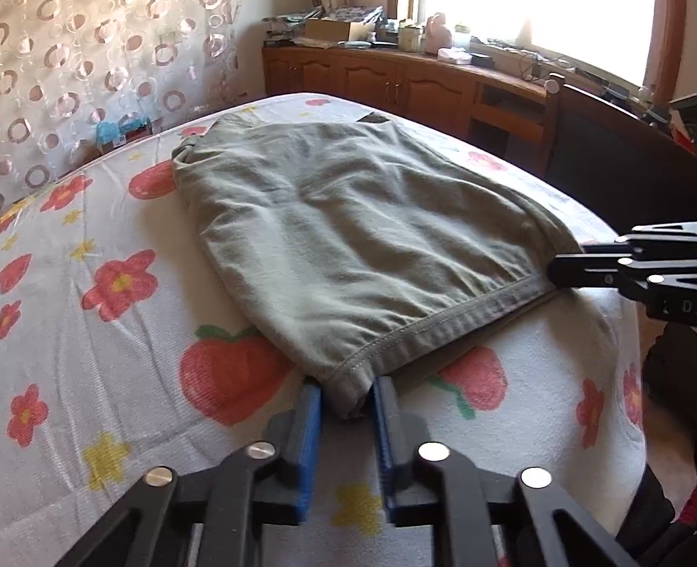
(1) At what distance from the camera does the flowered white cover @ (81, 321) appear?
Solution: Maybe 139 millimeters.
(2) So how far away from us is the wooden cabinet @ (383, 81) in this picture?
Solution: Around 1235 millimeters.
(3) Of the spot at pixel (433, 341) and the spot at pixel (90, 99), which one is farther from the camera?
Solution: the spot at pixel (90, 99)
